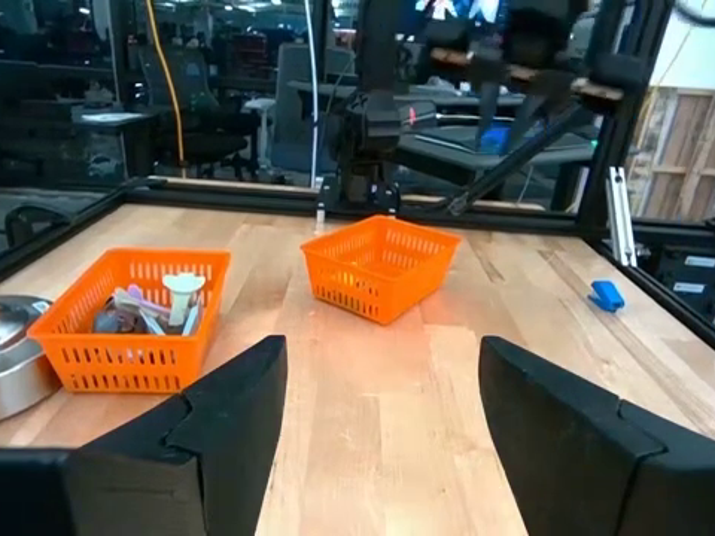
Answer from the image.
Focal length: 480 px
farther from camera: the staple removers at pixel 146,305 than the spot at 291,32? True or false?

false

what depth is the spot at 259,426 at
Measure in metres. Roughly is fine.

It's 0.08 m away.

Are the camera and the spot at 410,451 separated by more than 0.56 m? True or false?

false

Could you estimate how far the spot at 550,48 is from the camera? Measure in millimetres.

Roughly 424 mm.

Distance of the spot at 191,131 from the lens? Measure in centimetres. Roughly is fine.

Somewhere near 273 cm.

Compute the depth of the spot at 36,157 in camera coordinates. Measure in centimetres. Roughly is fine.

About 248 cm.

